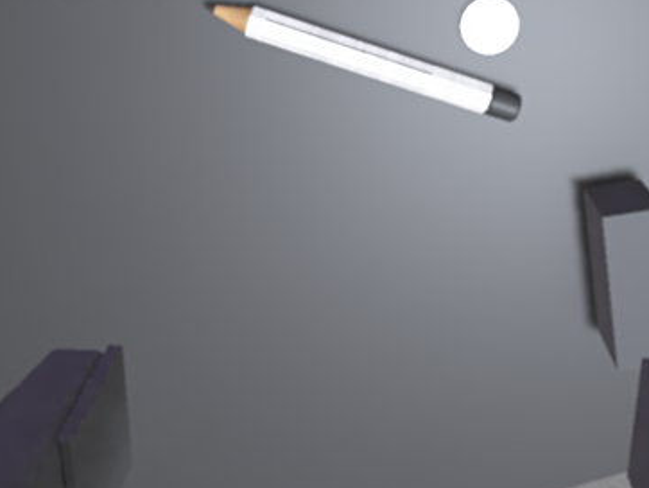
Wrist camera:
If the end effector should aim straight at the coin, what in-plane move is needed?
right 35 mm, up 3 mm
Report the depth value at the coin.
318 mm
How far away is the block from the hand's fingertips?
223 mm
the pencil less than 96 mm from the end effector fingertips
no
How far does the hand have to reach forward to get level with pixel (407, 156)?
218 mm
how far to pixel (468, 329) from the fingertips
248 mm
Is the gripper pointing at pixel (407, 156) tightly enough, meaning within 28 mm?
no
